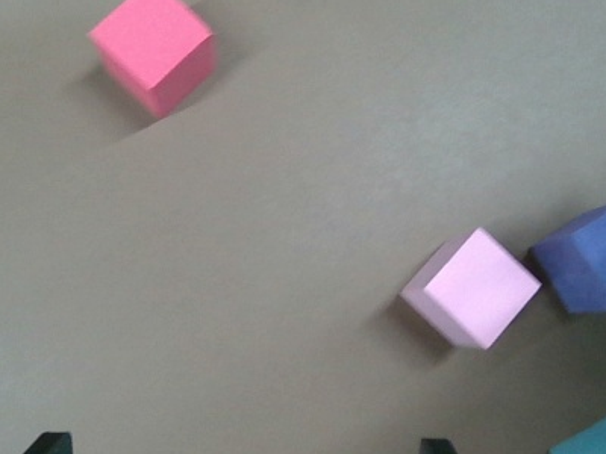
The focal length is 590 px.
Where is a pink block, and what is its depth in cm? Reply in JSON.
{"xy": [155, 46], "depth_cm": 40.4}
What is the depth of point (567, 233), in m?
0.425
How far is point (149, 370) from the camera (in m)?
0.436
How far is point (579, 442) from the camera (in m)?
0.442
